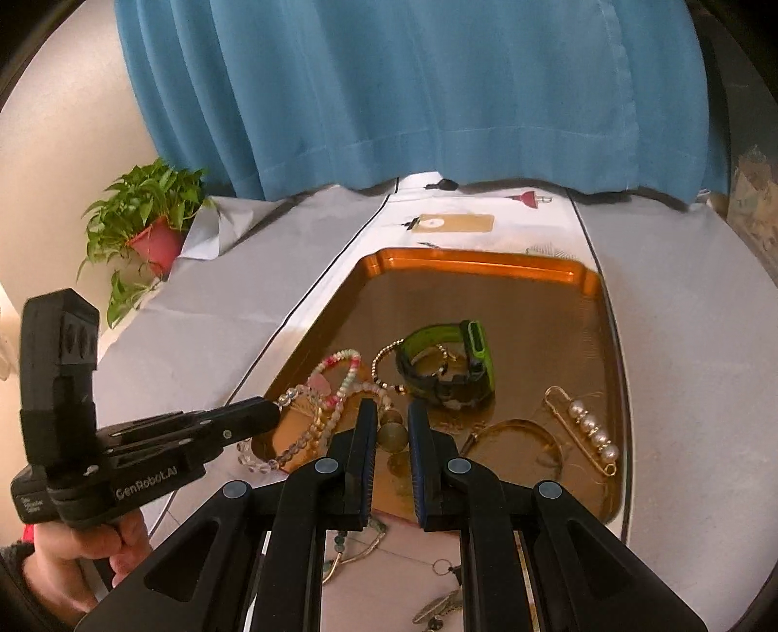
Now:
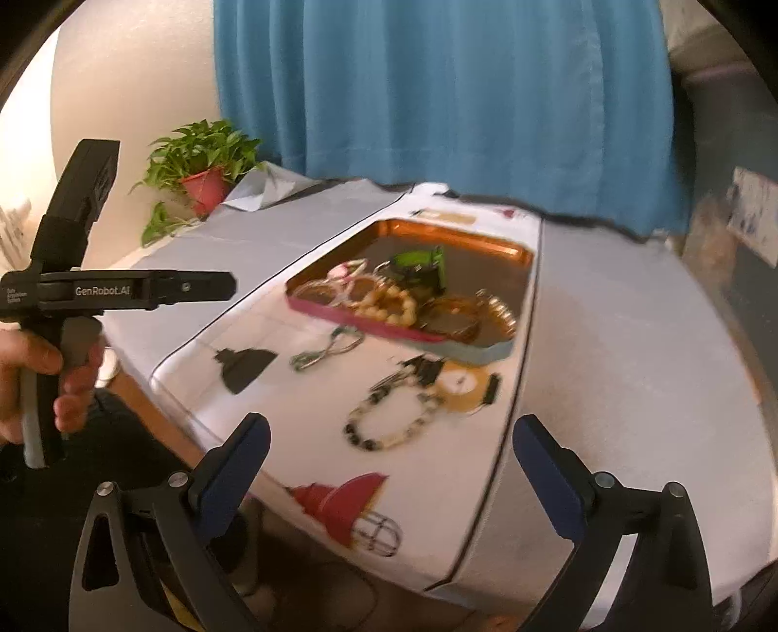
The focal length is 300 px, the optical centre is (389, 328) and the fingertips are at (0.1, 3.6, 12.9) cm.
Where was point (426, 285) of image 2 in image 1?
[466, 398]
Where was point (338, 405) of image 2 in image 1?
out of view
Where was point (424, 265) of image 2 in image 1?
[458, 362]
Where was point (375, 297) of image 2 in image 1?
[387, 451]
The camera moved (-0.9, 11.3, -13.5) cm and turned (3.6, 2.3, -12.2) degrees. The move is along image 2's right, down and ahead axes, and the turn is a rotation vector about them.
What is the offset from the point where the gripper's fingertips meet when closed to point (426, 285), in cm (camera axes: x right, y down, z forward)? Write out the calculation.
In image 1: (466, 398)
Lens distortion: small
Without the rotation = (466, 398) rotated by (-3.6, -2.3, 12.2) degrees = (436, 431)
Shift in y = 431 - 285 = 146 px
Pixels from centre = 431 - 328 = 103 px
Depth = (focal length × move down - pixels from centre × move ahead) / shift = (300 × 11.3 - 103 × (-13.5)) / 146 = (3390 - (-1390.5)) / 146 = 4780.5 / 146 = 32.7 cm
Right of the camera = (x - centre x) × depth / focal length = (426 - 389) × 32.7 / 300 = 4.0 cm
Down from the camera = (y - centre y) × depth / focal length = (285 - 328) × 32.7 / 300 = -4.7 cm
Offset = (right, down, depth) - fingertips = (4.0, -4.7, 32.7) - (0.1, 3.6, 12.9) = (3.9, -8.3, 19.8) cm
If I closed now, would that point be between the fingertips? no
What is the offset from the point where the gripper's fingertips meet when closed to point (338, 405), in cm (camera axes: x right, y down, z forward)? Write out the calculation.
In image 1: out of view, so can't triangulate
Estimated depth ≈ 21.5 cm
Right of the camera ≈ -3.8 cm
Down from the camera ≈ 5.7 cm
Offset = (right, down, depth) - fingertips = (-3.8, 5.7, 21.5) - (0.1, 3.6, 12.9) = (-3.9, 2.1, 8.6) cm
If I closed now, would that point be between the fingertips? no
